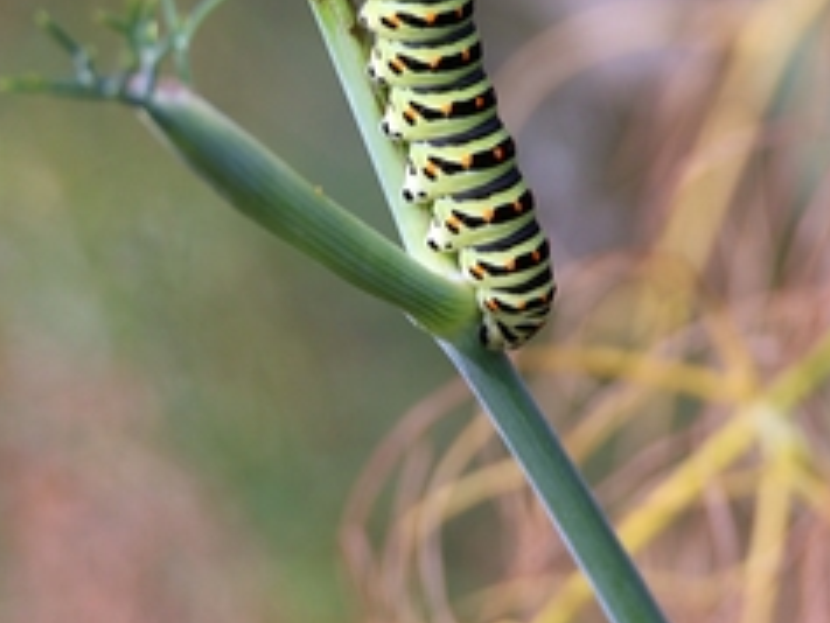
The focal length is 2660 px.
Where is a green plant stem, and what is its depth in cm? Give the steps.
Pixel: (302, 211)
Edge pixels: (145, 96), (471, 334)
Size in the image = sqrt((471 - 145)^2 + (334 - 96)^2) = 404 px
Actual size: about 2.7 cm
Distance = focal length * actual size / size in the image = 2660 * 2.7 / 404 = 17.8 cm
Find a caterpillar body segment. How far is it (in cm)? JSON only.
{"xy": [436, 85], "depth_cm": 21.0}
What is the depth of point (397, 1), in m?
0.212
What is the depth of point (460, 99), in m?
0.210
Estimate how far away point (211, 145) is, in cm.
17.4
